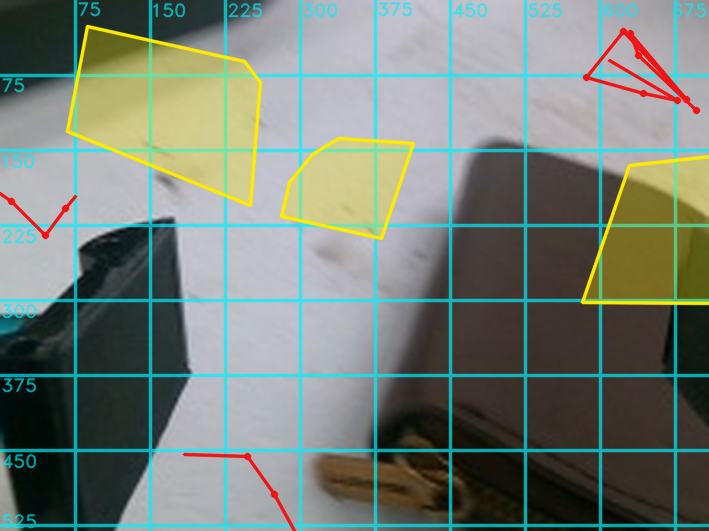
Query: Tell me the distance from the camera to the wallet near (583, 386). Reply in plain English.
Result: Close to 13.8 cm.
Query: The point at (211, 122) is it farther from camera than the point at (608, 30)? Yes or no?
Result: No.
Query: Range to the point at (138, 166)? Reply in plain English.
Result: Around 19.6 cm.
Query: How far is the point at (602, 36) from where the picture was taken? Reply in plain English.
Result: 32.1 cm or so.
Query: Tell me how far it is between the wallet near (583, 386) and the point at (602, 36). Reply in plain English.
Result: About 23.6 cm.
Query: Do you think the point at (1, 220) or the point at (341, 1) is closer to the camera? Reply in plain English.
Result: It's the point at (1, 220).
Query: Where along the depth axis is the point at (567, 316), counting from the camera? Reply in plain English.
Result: The point at (567, 316) sits about 15.5 cm away.
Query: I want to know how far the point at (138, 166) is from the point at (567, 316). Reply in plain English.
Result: Around 12.3 cm, point to point.
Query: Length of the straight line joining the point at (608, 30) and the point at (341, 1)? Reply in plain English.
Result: They're about 13.3 cm apart.
